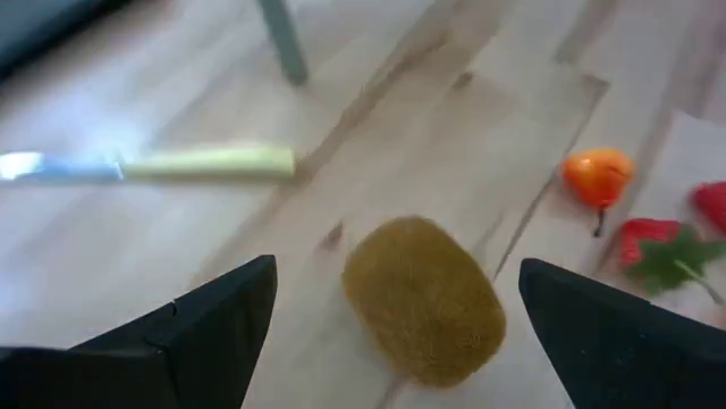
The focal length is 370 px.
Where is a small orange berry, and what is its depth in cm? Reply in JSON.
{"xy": [599, 176], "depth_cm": 18.9}
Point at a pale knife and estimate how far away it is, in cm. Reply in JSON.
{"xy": [153, 167], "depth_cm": 22.2}
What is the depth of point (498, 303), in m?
0.145
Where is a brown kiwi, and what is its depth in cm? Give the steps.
Position in the image: (423, 298)
Edge pixels: (378, 227), (472, 373)
Apparent size = sqrt((472 - 378)^2 + (373 - 227)^2) = 174 px
True size: about 6.8 cm
Distance = focal length * true size / apparent size = 370 * 6.8 / 174 = 14.5 cm
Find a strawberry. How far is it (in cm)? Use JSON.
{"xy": [650, 243], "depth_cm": 16.9}
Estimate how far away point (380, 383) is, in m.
0.168
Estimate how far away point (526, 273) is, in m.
0.105
